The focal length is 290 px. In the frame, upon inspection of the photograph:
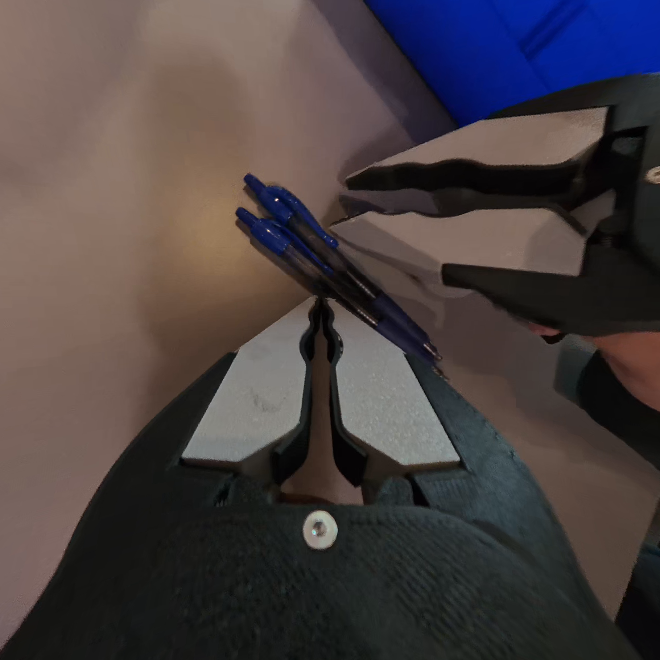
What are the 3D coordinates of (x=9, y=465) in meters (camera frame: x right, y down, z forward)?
(-0.121, 0.051, 0.108)

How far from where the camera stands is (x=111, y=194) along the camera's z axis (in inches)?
4.97

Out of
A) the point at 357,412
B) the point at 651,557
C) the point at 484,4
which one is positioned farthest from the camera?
the point at 651,557

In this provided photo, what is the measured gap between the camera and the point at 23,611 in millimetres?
106

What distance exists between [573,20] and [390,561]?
212 millimetres

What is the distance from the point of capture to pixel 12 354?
0.363ft

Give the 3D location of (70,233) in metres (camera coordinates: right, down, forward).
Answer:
(-0.110, -0.040, 0.120)

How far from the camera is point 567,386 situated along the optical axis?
8.45 inches

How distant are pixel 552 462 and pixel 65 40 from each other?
354 mm

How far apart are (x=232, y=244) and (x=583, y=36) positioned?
181 millimetres

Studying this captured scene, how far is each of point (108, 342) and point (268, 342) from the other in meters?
0.076

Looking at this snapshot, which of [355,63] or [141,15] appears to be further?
[355,63]

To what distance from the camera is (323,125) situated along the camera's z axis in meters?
0.165

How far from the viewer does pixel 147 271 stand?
0.423 feet

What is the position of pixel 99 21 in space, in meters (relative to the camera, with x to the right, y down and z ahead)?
(-0.106, -0.141, 0.130)

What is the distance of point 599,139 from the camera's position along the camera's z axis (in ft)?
0.341

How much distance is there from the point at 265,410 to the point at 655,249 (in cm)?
11.7

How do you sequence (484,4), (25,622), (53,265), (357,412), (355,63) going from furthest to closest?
(355,63), (484,4), (53,265), (357,412), (25,622)

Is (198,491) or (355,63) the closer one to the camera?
(198,491)

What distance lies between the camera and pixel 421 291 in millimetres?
179

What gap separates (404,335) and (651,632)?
16.04 inches

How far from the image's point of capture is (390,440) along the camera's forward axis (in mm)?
70

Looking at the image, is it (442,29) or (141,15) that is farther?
(442,29)
